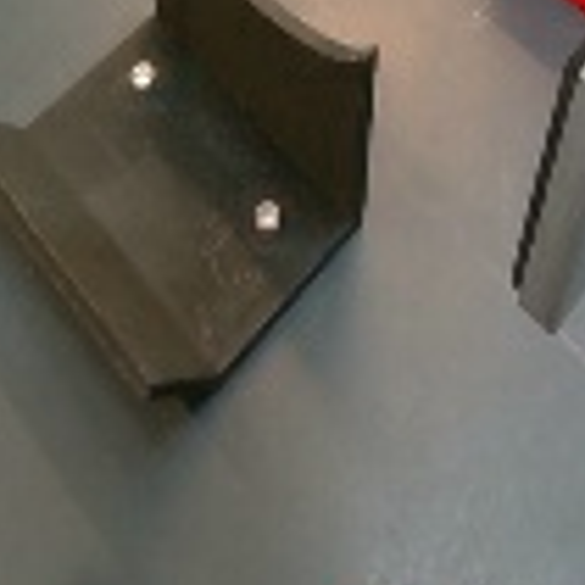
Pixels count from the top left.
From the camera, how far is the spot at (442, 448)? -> Its depth is about 12.1 inches.
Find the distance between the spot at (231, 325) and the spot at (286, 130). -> Best guess: 2.5 inches.
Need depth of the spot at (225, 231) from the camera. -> Its depth is about 13.2 inches.
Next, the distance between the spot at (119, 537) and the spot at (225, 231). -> My estimate is 3.7 inches.
